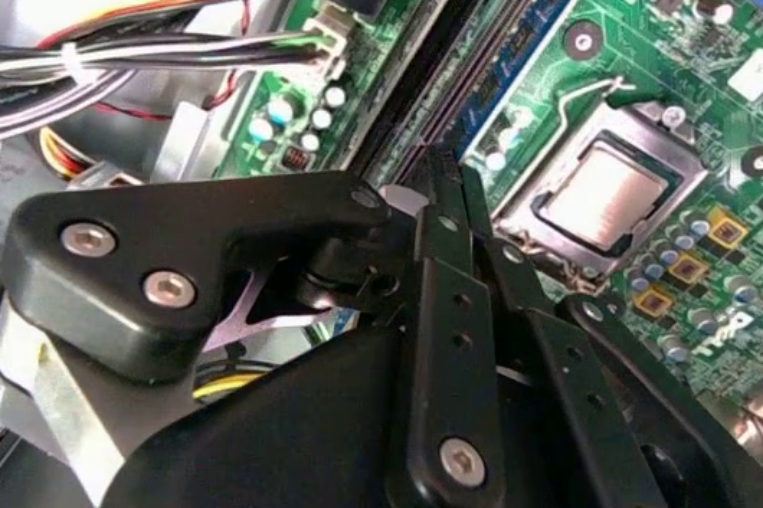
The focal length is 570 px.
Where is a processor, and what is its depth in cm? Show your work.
Location: (612, 190)
Edge pixels: (575, 241), (626, 157)
Size in the image = √((626 − 575)² + (241 − 157)²) = 98 px
Real size ≈ 3.4 cm
Distance = focal length × real size ÷ size in the image = 570 × 3.4 ÷ 98 = 19.8 cm
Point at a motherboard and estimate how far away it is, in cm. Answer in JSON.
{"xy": [720, 26], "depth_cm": 16.7}
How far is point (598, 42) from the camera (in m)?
0.172
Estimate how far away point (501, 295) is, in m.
0.115
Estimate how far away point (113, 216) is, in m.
0.080
